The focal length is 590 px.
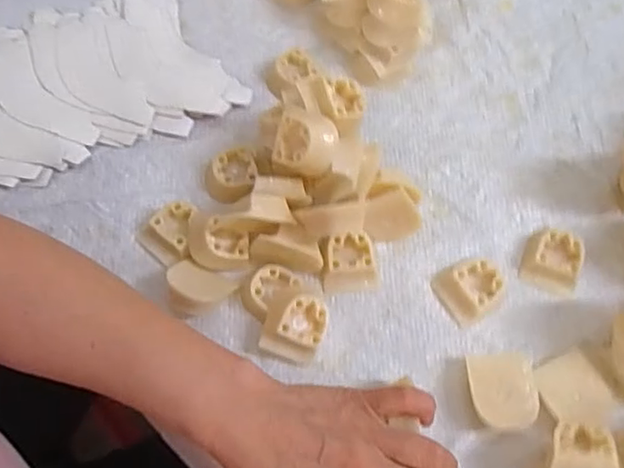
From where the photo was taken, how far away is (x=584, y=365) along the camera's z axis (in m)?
0.377

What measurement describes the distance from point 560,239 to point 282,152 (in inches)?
7.79

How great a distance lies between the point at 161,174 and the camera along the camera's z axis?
16.63 inches

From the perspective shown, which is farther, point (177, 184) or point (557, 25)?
point (557, 25)

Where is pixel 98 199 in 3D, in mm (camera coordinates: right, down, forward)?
(-149, -24, 413)

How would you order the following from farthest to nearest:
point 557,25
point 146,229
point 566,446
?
point 557,25
point 146,229
point 566,446

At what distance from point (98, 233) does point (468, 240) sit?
25.6cm

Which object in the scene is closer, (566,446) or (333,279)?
(566,446)

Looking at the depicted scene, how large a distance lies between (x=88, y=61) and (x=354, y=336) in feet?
0.928

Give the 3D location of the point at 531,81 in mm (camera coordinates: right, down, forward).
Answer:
(172, -120, 468)

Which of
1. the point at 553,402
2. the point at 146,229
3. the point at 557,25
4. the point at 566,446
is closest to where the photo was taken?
the point at 566,446

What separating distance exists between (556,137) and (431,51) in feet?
0.385

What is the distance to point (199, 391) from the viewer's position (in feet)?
1.035

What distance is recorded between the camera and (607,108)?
46.1 cm

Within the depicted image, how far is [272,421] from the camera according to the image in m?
0.318

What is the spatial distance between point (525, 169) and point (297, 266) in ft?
0.608

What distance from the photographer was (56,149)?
41.8 centimetres

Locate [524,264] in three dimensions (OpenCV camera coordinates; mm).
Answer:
(146, 21, 409)

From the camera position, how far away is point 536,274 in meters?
0.407

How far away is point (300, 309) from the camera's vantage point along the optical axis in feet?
1.202

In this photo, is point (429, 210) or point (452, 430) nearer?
point (452, 430)

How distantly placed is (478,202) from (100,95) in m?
0.285

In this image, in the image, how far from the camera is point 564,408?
1.200ft
